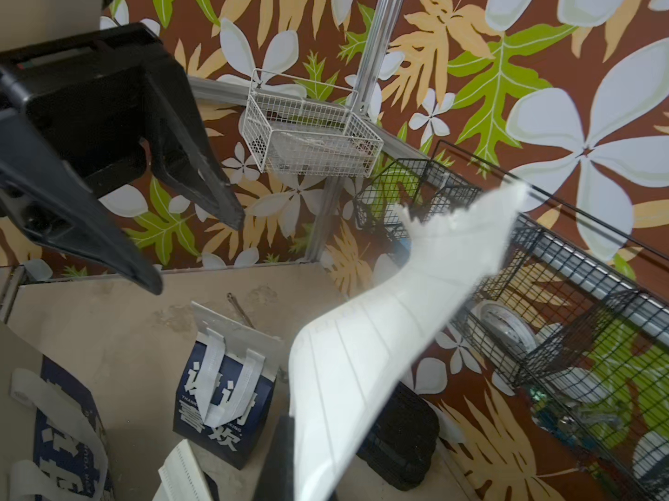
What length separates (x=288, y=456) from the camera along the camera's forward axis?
73 millimetres

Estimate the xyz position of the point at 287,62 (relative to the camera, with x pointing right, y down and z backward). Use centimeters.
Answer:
(-10.2, -36.7, -65.4)

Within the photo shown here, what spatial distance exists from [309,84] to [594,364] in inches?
26.40

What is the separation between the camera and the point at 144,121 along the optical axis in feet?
0.514

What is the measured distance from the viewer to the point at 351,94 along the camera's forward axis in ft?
2.533

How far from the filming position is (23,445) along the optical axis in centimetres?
22.9

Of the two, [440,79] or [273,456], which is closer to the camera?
[273,456]

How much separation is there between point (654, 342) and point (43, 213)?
0.566 meters

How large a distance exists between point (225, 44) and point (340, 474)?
0.683 m

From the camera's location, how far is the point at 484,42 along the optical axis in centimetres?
53.8

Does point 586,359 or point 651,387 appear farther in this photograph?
point 586,359

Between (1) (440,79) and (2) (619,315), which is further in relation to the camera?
(1) (440,79)

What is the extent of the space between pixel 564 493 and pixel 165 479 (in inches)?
21.19

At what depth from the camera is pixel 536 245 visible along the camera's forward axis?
0.461m

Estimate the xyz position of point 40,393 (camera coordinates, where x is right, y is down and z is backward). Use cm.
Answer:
(-28.6, 13.0, -26.5)

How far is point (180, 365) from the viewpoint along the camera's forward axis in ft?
1.804

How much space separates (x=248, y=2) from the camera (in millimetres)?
559

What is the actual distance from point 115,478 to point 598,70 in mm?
791

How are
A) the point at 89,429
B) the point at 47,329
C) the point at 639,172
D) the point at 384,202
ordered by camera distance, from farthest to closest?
the point at 384,202 > the point at 47,329 > the point at 639,172 > the point at 89,429

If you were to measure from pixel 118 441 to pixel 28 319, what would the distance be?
1.002 feet

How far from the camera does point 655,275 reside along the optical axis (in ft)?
1.298

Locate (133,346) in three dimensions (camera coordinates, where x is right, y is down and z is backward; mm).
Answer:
(-383, 170, -545)

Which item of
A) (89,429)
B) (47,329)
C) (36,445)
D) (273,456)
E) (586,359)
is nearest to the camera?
(273,456)
